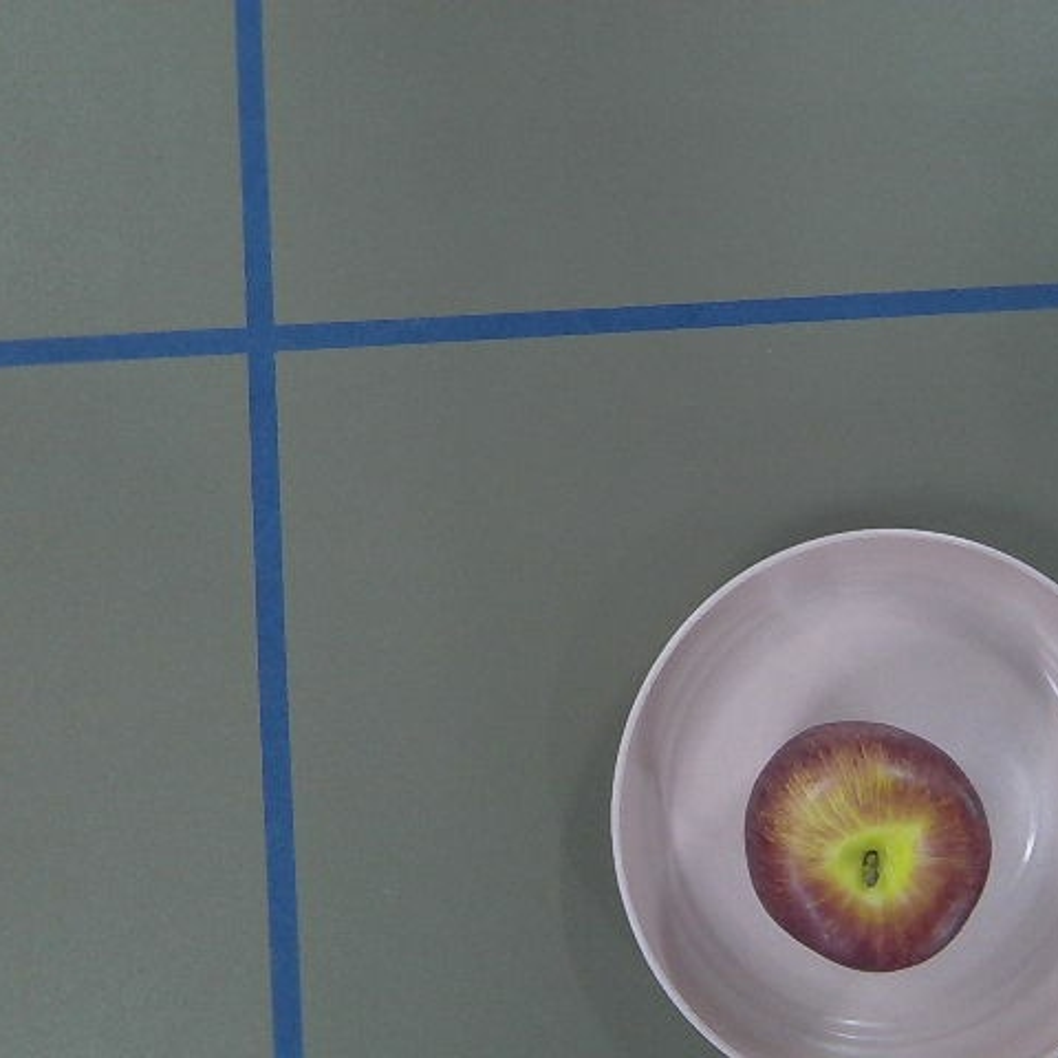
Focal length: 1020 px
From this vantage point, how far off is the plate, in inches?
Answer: 15.3 in.
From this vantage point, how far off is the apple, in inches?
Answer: 12.4 in.
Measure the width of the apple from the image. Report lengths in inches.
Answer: 3.0 in.
